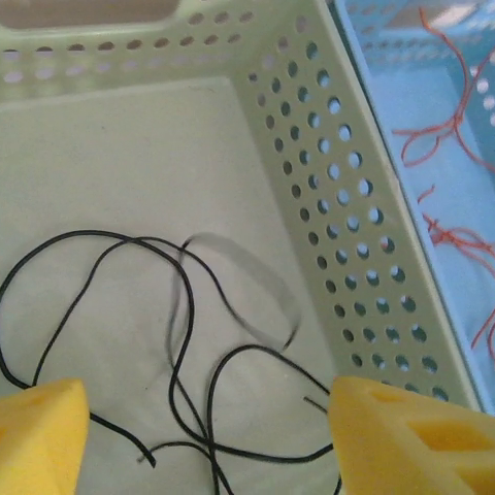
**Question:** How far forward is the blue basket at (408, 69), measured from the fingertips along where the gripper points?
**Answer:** Roughly 27.5 cm.

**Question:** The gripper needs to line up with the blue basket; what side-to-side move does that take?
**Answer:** Should be 15.8 cm right.

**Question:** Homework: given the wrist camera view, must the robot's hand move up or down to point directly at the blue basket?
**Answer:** That's a move up.

